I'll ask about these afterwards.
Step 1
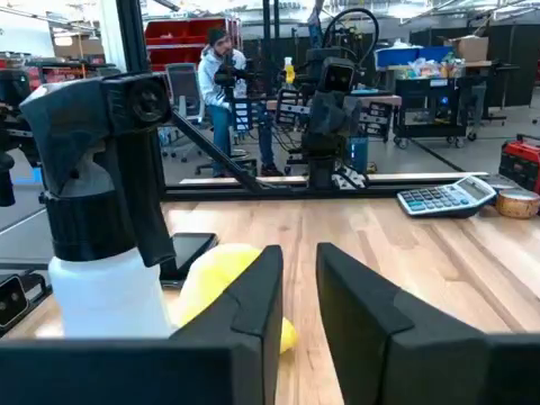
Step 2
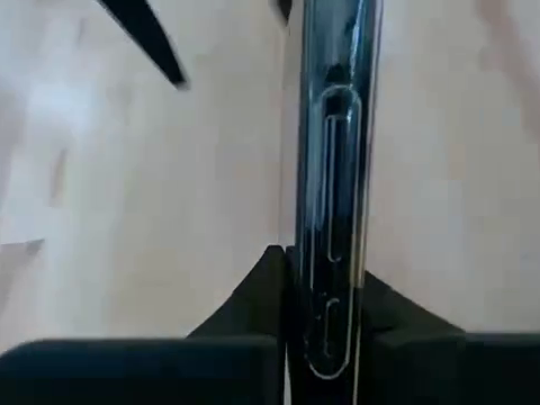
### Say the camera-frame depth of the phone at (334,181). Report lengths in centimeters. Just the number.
6.2

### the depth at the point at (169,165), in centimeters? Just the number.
21.7

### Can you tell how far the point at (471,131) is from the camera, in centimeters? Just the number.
18.5

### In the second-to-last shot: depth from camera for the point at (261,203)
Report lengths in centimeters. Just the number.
75.3

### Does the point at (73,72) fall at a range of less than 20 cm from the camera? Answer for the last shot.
no

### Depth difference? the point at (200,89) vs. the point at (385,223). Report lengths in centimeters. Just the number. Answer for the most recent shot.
6.2

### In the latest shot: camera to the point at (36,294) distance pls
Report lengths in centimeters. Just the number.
19.9

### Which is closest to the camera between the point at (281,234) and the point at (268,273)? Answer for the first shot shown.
point at (268,273)

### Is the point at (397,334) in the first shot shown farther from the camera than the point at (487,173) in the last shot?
no

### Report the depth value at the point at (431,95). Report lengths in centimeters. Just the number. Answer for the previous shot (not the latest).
426.3

